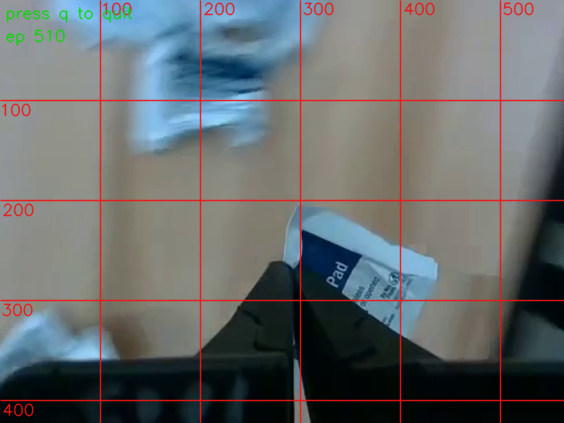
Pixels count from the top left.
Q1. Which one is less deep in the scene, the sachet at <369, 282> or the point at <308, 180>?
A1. sachet at <369, 282>

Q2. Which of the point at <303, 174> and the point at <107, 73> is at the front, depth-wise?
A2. point at <107, 73>

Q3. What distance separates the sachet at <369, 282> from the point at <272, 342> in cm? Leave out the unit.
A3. 5.3

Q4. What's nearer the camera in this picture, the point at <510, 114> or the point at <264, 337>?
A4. point at <264, 337>

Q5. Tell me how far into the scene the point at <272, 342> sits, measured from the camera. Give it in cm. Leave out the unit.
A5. 6.3

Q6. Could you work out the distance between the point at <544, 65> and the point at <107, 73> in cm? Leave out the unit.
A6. 18.8

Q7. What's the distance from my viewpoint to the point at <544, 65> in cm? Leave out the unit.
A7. 18.0

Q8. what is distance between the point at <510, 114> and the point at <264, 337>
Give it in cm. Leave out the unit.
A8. 16.9

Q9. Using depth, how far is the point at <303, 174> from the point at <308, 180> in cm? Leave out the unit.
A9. 0.3

